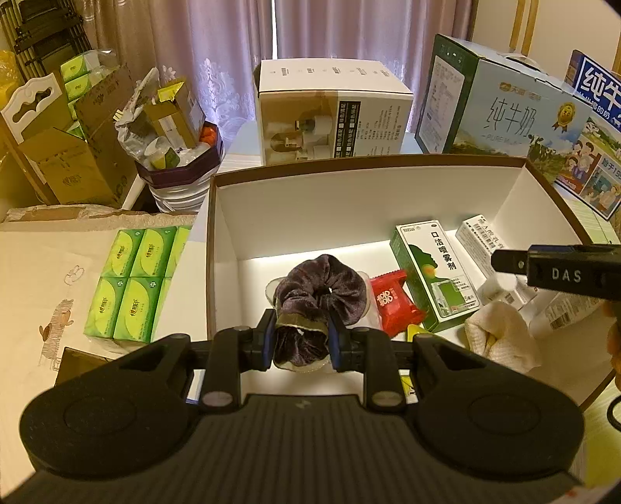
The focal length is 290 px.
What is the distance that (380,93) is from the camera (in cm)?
29.1

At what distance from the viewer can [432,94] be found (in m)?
0.368

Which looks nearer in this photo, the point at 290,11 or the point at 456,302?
the point at 456,302

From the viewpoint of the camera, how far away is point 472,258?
309 mm

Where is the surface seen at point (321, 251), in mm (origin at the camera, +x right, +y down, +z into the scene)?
(20, 5, 313)

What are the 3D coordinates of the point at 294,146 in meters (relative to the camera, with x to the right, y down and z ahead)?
(-0.011, -0.122, 0.339)

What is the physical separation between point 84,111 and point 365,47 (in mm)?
1120

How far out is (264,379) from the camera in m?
0.232

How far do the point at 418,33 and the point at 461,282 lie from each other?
119.8 cm

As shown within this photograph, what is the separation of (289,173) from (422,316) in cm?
17.4

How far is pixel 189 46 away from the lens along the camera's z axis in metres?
1.025

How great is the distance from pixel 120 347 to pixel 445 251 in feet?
1.791

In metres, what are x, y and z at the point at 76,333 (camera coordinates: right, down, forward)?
(-0.534, 0.206, 0.505)

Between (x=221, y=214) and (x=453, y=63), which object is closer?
(x=221, y=214)

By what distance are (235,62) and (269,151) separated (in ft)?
3.586

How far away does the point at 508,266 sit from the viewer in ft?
0.594

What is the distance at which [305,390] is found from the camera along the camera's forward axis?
0.738 feet

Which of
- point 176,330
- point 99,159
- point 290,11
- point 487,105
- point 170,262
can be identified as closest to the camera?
point 176,330

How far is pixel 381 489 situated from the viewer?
0.035m

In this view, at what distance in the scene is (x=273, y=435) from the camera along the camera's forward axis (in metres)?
0.049

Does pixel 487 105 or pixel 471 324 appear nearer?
pixel 471 324

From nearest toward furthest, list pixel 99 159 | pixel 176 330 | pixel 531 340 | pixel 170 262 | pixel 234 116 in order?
pixel 531 340 < pixel 176 330 < pixel 170 262 < pixel 99 159 < pixel 234 116

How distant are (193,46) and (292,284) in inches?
54.29
